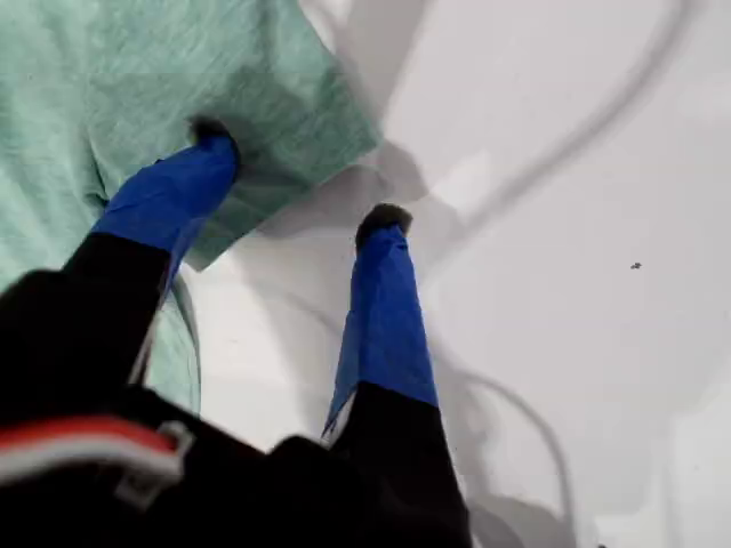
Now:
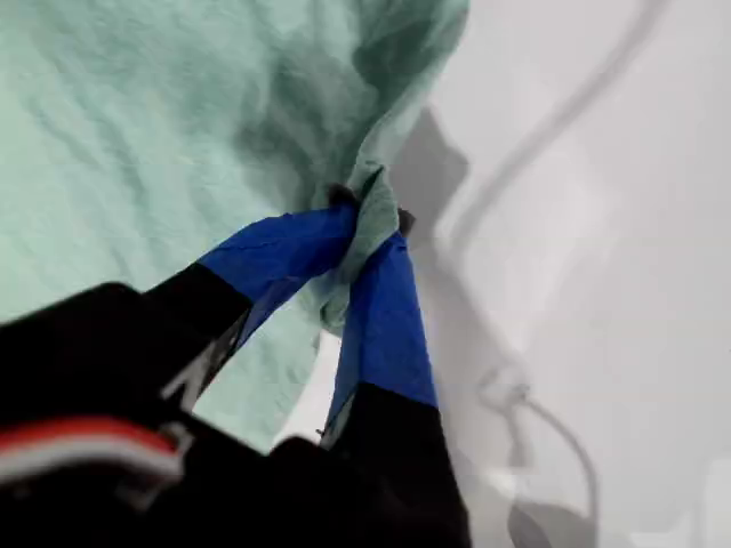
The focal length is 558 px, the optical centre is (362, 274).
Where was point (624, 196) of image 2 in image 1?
[472, 147]
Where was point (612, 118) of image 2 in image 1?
[436, 65]
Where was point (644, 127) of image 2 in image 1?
[470, 67]
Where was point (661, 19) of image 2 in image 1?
out of view
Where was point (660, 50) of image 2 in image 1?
out of view
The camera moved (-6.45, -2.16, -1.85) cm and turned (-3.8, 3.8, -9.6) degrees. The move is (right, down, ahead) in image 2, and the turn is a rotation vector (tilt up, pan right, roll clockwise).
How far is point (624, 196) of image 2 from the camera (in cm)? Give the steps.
Match in image 1: (472, 147)
Lens distortion: small
Without the rotation = (472, 147) rotated by (3.8, -3.8, 9.6) degrees = (458, 127)
Parallax in x = 458 - 624 = -166 px
Pixels from centre = 458 - 362 = 96 px
Depth = (focal length · move right - pixels from centre · move ahead) / parallax = (558 · (-6.45) - 96 · (-1.85)) / (-166) = (-3599.1 - (-177.6)) / (-166) = -3421.5 / (-166) = 20.6 cm
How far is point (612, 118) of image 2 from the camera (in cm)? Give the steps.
Match in image 1: (436, 65)
Lens distortion: small
Without the rotation = (436, 65) rotated by (3.8, -3.8, 9.6) degrees = (438, 37)
Parallax in x = 438 - 612 = -174 px
Pixels from centre = 438 - 362 = 76 px
Depth = (focal length · move right - pixels from centre · move ahead) / parallax = (558 · (-6.45) - 76 · (-1.85)) / (-174) = (-3599.1 - (-140.6)) / (-174) = -3458.5 / (-174) = 19.9 cm
